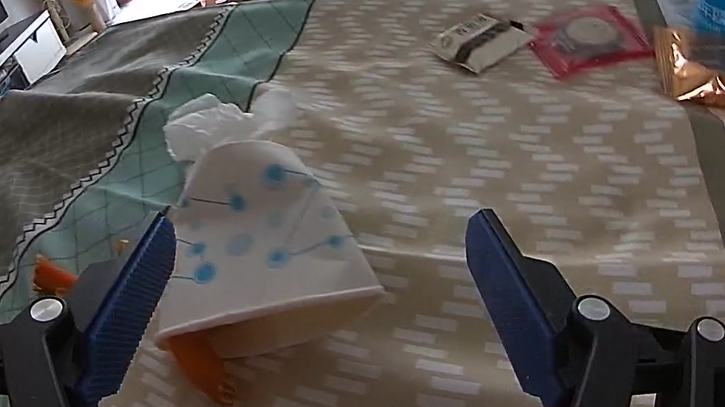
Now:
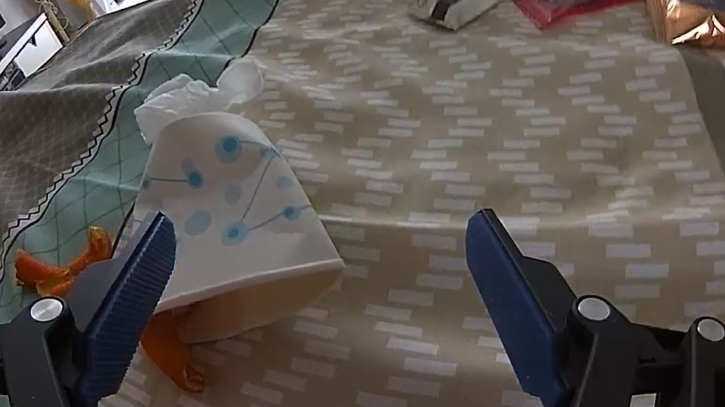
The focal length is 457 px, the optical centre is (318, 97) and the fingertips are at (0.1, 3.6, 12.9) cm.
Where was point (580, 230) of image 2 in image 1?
[589, 268]
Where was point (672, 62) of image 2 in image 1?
[677, 118]
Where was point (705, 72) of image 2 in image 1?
[706, 129]
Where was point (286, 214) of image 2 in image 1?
[331, 243]
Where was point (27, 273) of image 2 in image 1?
[46, 279]
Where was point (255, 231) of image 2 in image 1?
[299, 257]
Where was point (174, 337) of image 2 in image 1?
[211, 353]
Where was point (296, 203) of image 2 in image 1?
[339, 233]
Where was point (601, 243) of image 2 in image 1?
[608, 281]
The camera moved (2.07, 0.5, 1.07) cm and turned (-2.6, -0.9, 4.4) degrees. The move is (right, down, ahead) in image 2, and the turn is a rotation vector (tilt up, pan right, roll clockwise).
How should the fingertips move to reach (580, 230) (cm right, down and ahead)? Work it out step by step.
Same point in image 1: (589, 268)
Lens distortion: too large to triangulate
Estimated depth ≈ 13.1 cm
Right of the camera ≈ 8.9 cm
Down from the camera ≈ 4.5 cm
From the fingertips = (right, down, depth) - fingertips = (8.9, 4.5, 13.1) - (0.1, 3.6, 12.9) = (8.8, 0.9, 0.2) cm
Would closing now pinch that exact spot? no
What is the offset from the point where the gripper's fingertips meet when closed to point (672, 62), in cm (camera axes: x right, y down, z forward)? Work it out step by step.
Same point in image 1: (677, 118)
Lens distortion: too large to triangulate
Estimated depth ≈ 17.2 cm
Right of the camera ≈ 17.3 cm
Down from the camera ≈ -1.7 cm
From the fingertips = (right, down, depth) - fingertips = (17.3, -1.7, 17.2) - (0.1, 3.6, 12.9) = (17.2, -5.3, 4.3) cm
Would closing now pinch that exact spot? no
